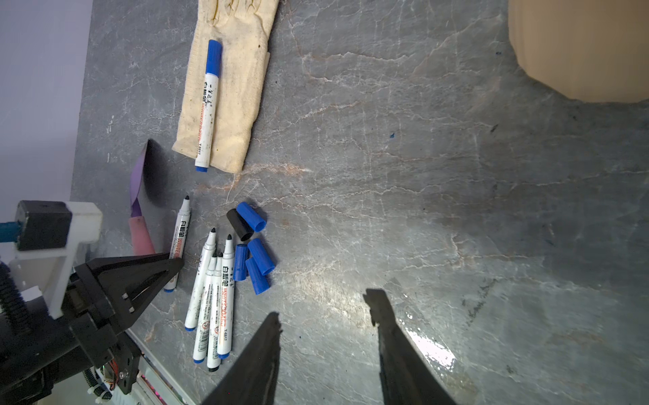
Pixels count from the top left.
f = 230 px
fingers to the blue pen cap @ (255, 221) forward along the gripper's axis ... 5 in
fingertip-to-blue pen cap @ (255, 221) lateral offset ... left 3 in
the pink handle @ (140, 239) left/right from fingers ... left 10 in
forward fingertip travel left to the pink handle @ (140, 239) ... 7 in
